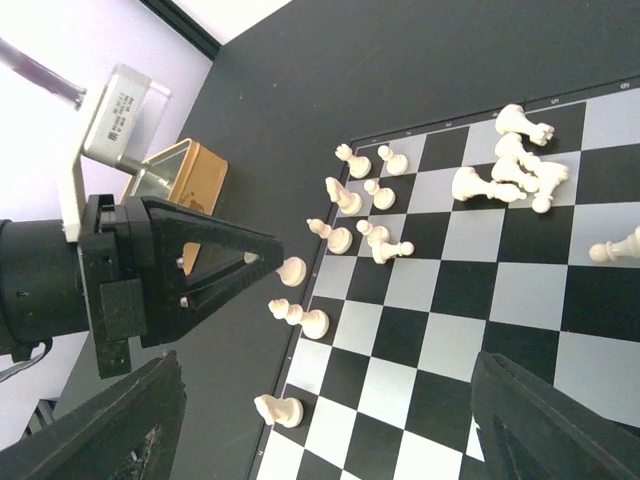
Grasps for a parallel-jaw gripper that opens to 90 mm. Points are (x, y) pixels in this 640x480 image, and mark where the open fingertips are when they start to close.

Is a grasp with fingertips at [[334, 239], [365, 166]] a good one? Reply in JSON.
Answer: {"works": false, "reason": "blocked"}

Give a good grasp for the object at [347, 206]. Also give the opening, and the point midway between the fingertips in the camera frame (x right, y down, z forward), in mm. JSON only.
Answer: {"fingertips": [[349, 180], [350, 223]], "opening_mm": 39, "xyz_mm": [25, -29, 289]}

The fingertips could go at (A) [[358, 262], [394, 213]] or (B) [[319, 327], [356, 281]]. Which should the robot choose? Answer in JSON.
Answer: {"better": "A", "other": "misses"}

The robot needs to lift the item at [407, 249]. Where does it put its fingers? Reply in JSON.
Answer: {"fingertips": [[362, 248], [417, 223]]}

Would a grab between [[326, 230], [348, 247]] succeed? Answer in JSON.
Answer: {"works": true}

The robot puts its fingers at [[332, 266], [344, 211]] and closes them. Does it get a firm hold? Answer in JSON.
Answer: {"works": true}

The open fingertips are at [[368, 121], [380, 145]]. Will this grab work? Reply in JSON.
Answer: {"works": false, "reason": "misses"}

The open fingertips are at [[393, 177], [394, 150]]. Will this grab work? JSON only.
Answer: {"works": true}

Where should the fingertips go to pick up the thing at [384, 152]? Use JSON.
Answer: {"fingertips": [[365, 182], [428, 143]]}

